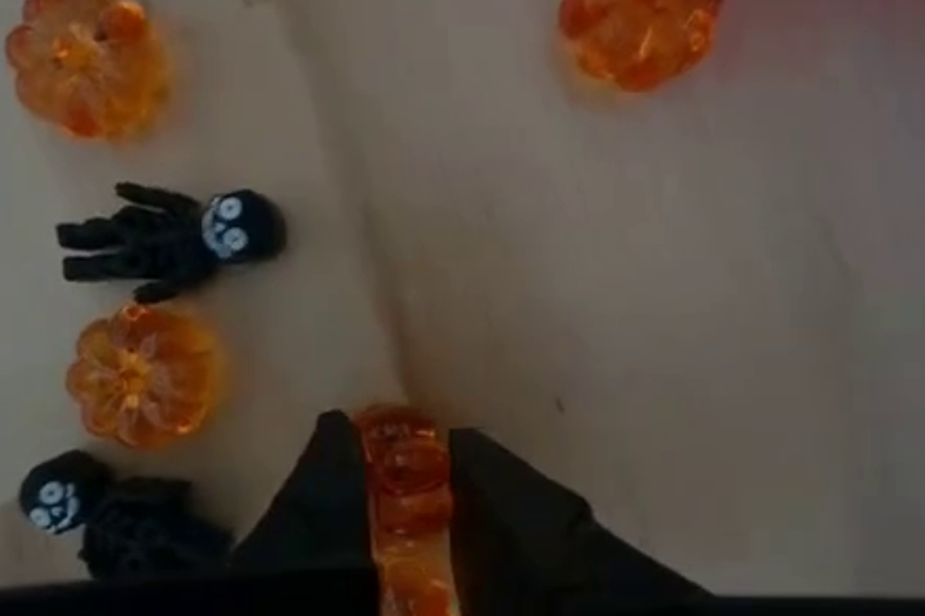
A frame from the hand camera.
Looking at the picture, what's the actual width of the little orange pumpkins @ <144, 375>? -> 1.0 inches, roughly.
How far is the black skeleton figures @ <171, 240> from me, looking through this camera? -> That's 4.2 inches.
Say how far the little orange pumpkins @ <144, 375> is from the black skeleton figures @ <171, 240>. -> ~0.9 inches
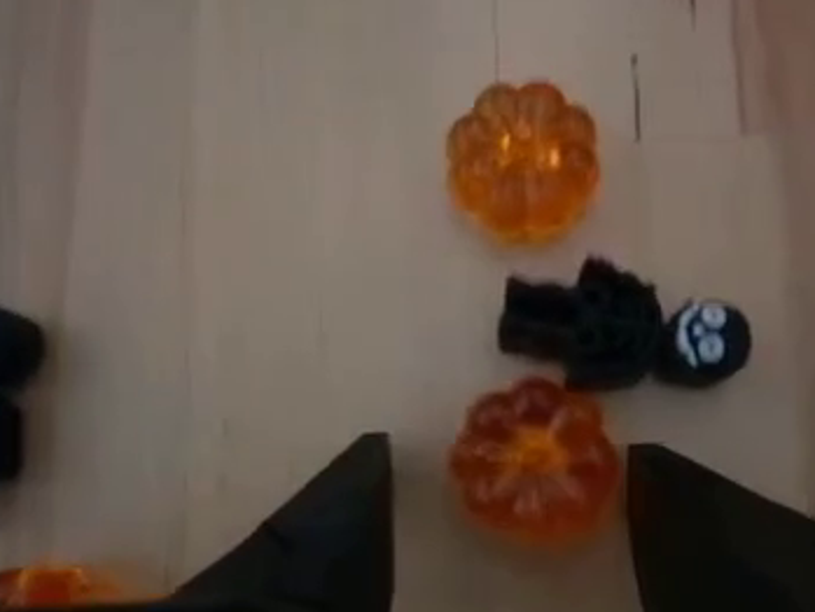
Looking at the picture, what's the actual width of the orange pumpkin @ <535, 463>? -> 0.9 inches, roughly.
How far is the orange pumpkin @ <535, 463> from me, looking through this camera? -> That's 4.3 inches.
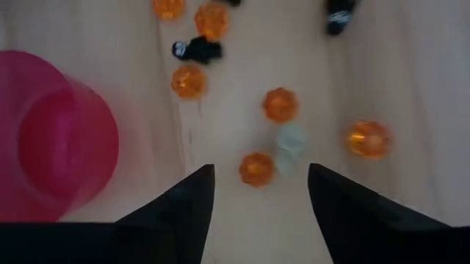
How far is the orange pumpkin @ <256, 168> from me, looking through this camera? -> That's 6.5 inches.
